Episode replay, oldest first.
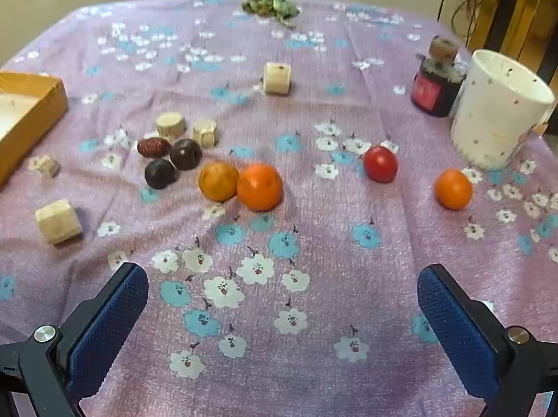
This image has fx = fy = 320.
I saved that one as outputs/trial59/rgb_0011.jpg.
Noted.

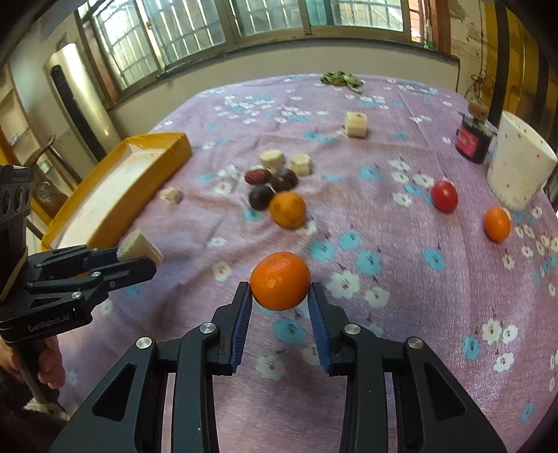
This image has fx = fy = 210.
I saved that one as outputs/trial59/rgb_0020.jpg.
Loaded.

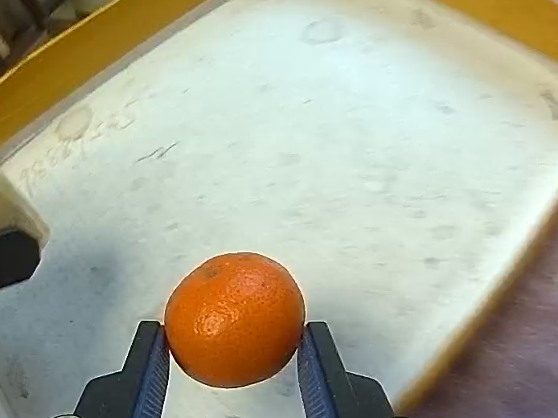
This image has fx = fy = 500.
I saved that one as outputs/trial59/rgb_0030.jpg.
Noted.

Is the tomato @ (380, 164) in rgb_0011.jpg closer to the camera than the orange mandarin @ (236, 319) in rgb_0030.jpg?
no
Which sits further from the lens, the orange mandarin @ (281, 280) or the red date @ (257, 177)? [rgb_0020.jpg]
the red date
